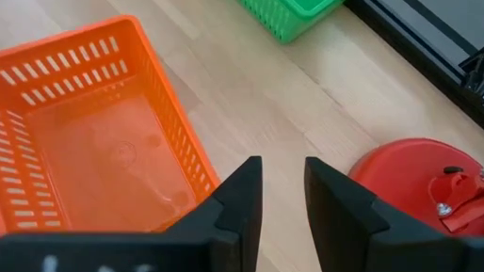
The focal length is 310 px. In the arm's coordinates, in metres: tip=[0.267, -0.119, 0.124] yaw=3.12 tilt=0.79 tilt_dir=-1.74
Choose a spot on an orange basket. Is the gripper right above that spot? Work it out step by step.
Orange basket: at (87, 143)
Going straight down, the gripper lands at: (244, 220)
Offset right in the picture ≈ -0.125 m
Offset up in the picture ≈ 0.055 m
Picture right, in the arm's axes = (cos(yaw), sin(yaw)) = (cos(3.12), sin(3.12)) = (-1.000, 0.022)
Picture up, in the arm's axes = (-sin(yaw), cos(yaw)) = (-0.022, -1.000)
Move = offset right · picture right + offset up · picture up = -0.125 · (-1.000, 0.022) + 0.055 · (-0.022, -1.000) = (0.124, -0.058) m
Goal = tip + move = (0.267, -0.119) + (0.124, -0.058) = (0.391, -0.177) m
Length of the move = √(0.124² + (-0.058)²) = 0.137 m
Lined up (within 0.02 m)? 0.137 ≥ 0.02, so no
